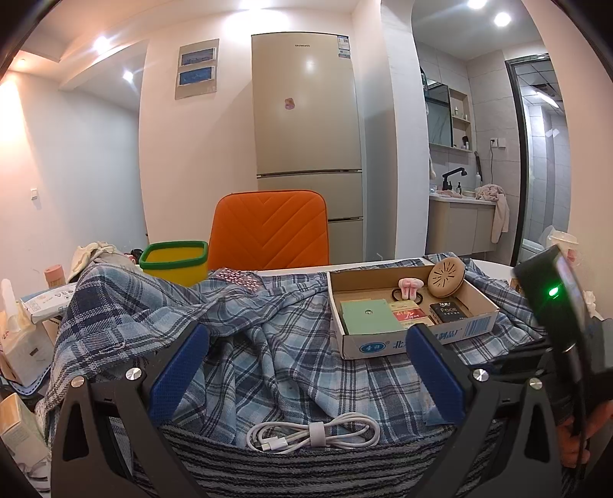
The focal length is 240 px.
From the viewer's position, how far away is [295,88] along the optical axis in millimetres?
933

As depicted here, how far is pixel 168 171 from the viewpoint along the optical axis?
1.400 meters

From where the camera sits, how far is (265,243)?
0.629 meters

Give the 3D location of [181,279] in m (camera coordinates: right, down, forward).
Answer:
(-0.218, 0.042, 0.371)

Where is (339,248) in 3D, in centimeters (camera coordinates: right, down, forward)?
(17.9, -4.0, 121.6)

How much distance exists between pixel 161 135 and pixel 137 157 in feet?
6.859

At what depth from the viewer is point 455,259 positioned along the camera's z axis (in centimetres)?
36.6

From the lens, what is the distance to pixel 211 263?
672mm

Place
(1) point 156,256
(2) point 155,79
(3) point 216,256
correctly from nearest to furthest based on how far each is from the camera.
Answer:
(1) point 156,256 < (3) point 216,256 < (2) point 155,79

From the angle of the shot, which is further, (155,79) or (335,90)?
(155,79)

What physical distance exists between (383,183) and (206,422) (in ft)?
4.944

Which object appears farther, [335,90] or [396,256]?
[396,256]

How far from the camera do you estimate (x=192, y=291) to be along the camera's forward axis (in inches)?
12.14

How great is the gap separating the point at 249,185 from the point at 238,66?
93.0 centimetres

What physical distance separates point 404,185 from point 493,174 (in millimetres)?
1195

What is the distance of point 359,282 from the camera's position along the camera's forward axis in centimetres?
42.3

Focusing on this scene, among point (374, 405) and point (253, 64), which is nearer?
point (374, 405)

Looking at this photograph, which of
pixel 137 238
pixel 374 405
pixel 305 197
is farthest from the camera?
pixel 137 238

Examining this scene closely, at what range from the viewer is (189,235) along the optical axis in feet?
5.169

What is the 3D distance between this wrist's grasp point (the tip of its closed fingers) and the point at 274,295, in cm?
30.4

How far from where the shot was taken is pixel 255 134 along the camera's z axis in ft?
3.229

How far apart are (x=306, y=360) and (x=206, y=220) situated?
4.974 ft

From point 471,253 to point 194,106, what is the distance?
7.560 ft

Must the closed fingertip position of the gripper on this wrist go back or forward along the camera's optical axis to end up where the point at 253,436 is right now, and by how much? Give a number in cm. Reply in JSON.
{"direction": "forward", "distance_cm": 2.8}

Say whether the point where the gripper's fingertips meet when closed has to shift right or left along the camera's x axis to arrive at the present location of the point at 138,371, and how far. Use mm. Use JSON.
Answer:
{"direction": "left", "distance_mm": 61}

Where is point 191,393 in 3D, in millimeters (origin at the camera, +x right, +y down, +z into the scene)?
(-106, 129, 173)

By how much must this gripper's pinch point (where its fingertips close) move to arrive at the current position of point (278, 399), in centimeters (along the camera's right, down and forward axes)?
(-2.5, 10.1, 6.1)
